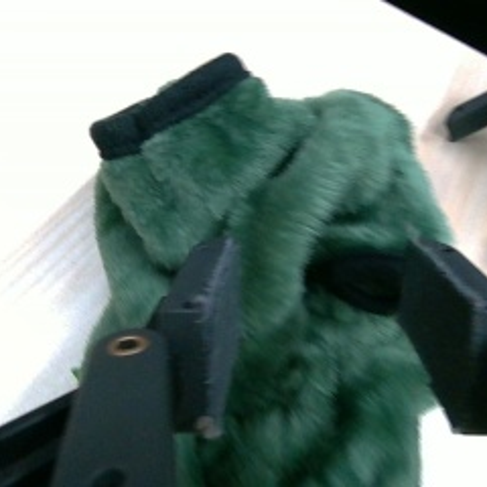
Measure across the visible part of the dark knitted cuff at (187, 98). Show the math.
Actual size ≈ 6.2 cm
Edge pixels: (98, 147), (245, 68)
Size in pixels = √((245 - 98)² + (147 - 68)²) = 167 px
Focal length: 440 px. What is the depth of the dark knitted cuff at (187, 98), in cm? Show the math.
Depth = focal length × actual size / size in pixels = 440 × 6.2 / 167 = 16.3 cm
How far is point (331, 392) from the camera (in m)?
0.156
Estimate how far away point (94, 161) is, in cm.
21.7
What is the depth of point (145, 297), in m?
0.141
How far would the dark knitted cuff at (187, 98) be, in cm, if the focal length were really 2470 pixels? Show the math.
Depth = focal length × actual size / size in pixels = 2470 × 6.2 / 167 = 91.7 cm
